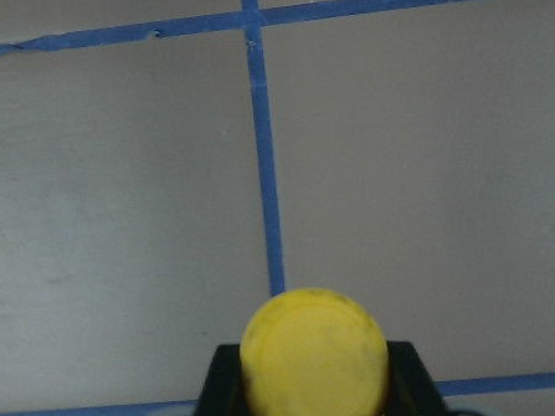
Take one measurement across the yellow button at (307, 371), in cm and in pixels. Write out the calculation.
Physical span ≈ 3.6 cm
Opposite edges: (242, 371), (388, 371)
Span in pixels = 388 - 242 = 146 px
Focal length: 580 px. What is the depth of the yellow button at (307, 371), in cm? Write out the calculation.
Depth = focal length * physical span / span in pixels = 580 * 3.6 / 146 = 14.3 cm
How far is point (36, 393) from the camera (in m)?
0.381
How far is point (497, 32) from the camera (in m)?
0.337
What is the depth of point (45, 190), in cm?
36.4
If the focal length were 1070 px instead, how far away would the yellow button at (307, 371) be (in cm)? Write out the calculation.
Depth = focal length * physical span / span in pixels = 1070 * 3.6 / 146 = 26.4 cm
